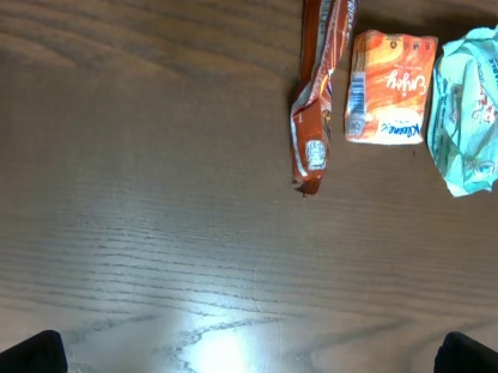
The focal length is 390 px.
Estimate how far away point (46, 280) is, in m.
0.291
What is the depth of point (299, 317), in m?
0.327
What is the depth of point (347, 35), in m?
0.246
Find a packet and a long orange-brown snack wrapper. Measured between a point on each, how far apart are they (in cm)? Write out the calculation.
Packet: at (394, 57), depth ≈ 25.7 cm
Long orange-brown snack wrapper: at (333, 29), depth ≈ 24.3 cm
Offset in the image plane ≈ 4.5 cm
Depth offset = 25.7 - 24.3 = 1.4 cm
Straight-line distance = √(offset in the image plane² + depth offset²) = √(4.5² + 1.4²) = 4.7 cm
